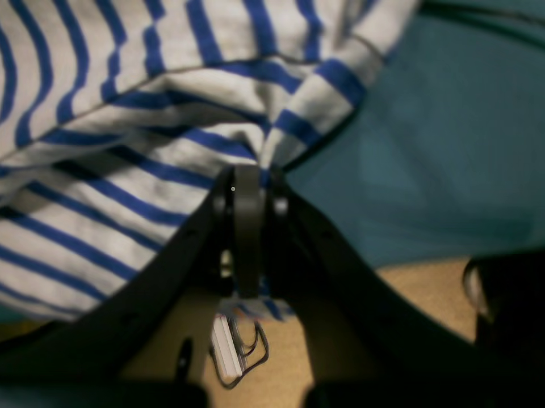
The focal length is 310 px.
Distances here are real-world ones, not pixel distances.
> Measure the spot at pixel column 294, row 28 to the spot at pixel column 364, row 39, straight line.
23 mm
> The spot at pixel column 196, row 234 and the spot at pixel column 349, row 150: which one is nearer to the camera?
the spot at pixel column 196, row 234
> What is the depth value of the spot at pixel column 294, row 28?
104 mm
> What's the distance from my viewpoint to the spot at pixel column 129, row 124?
113 mm
